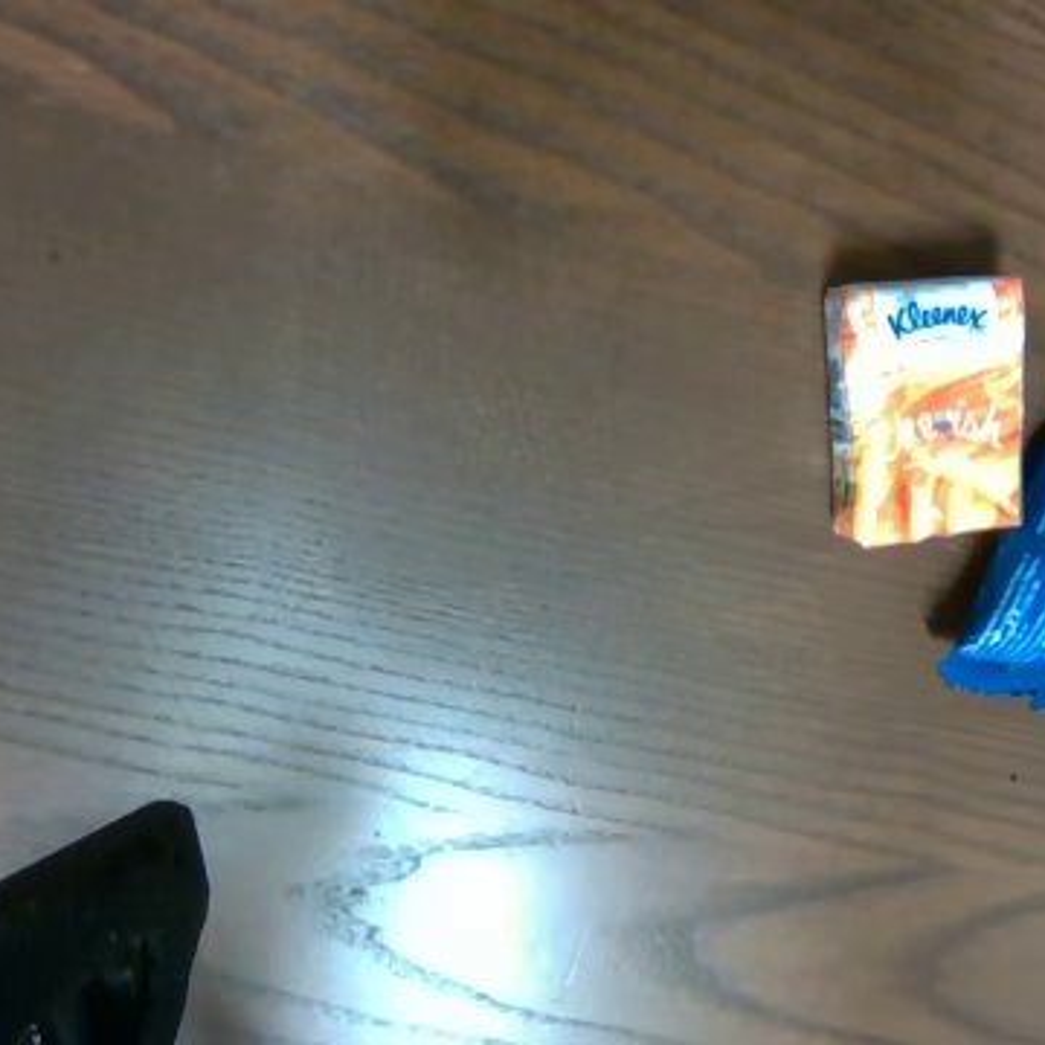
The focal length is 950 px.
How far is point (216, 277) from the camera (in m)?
0.25
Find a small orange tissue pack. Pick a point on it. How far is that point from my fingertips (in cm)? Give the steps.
Where the fingertips would meet: pixel (635, 858), depth ≈ 9.5 cm
Small orange tissue pack: pixel (924, 338), depth ≈ 26.1 cm
Forward = object depth − fingertip depth = 26.1 − 9.5 = 16.6 cm
Right of the fingertips ≈ 7.8 cm
Down from the fingertips ≈ -8.5 cm
Distance = √(forward² + right² + down²) = √(16.6² + 7.8² + (-8.5)²) = 20.2 cm
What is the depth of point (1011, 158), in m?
0.28
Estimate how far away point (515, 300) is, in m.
0.27
